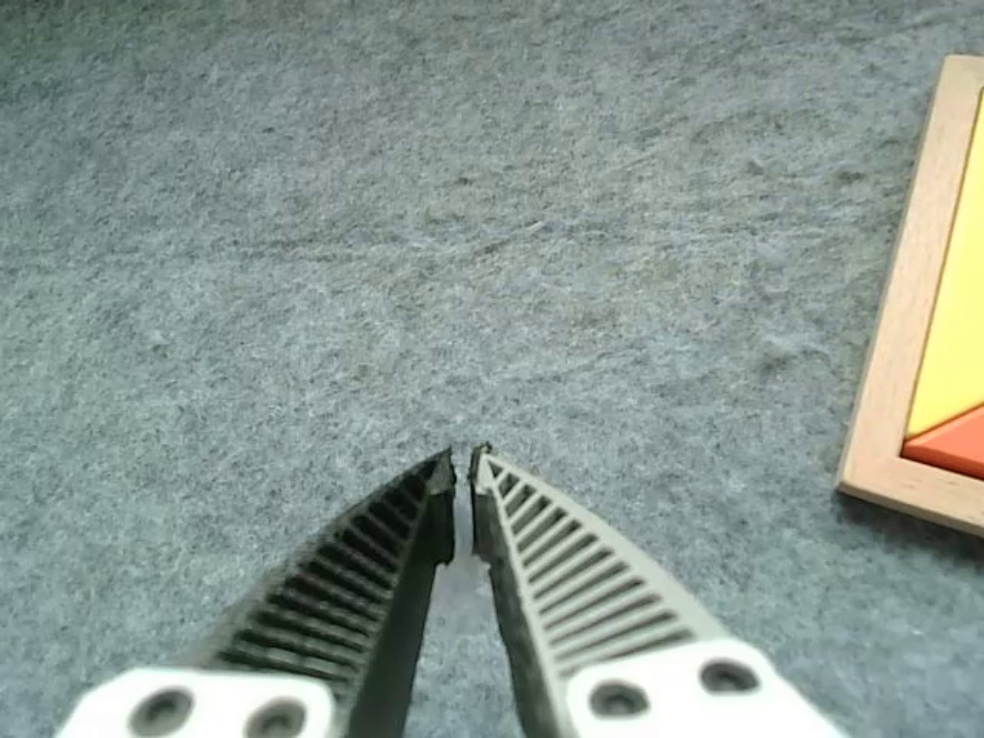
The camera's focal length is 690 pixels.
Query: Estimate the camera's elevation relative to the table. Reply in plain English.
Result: The lens's height over the table is 17.0 cm.
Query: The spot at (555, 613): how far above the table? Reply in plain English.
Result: Relative to the table, the height of the spot at (555, 613) is 7.8 cm.
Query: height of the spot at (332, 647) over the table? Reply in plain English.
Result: Measured up from the table, the spot at (332, 647) is at 8.7 cm.
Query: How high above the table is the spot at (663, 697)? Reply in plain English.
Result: Relative to the table, the height of the spot at (663, 697) is 8.8 cm.
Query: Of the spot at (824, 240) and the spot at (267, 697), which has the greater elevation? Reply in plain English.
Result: The one that's higher is the spot at (267, 697).
